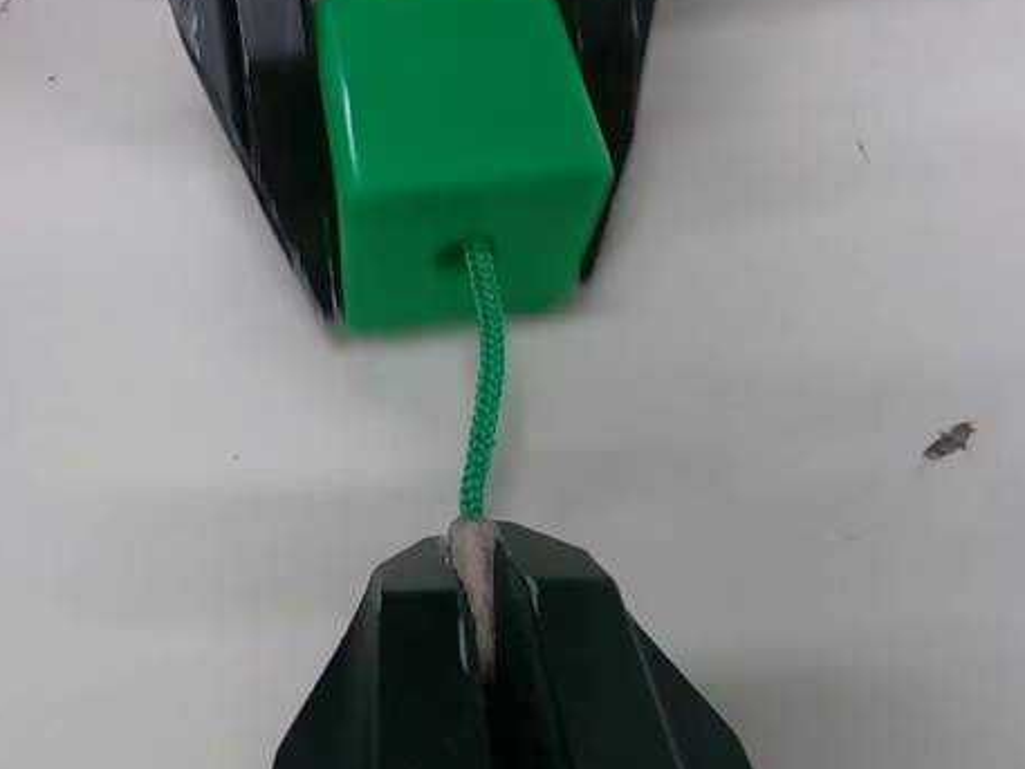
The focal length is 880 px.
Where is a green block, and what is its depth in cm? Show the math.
Pixel: (463, 128)
Endpoints: (333, 162), (601, 135)
Apparent size = sqrt((601 - 333)^2 + (162 - 135)^2) = 269 px
Real size ≈ 2.9 cm
Depth = focal length * real size / apparent size = 880 * 2.9 / 269 = 9.5 cm
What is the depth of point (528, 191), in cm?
9.5
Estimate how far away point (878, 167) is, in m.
0.12
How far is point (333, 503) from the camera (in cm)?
10.7
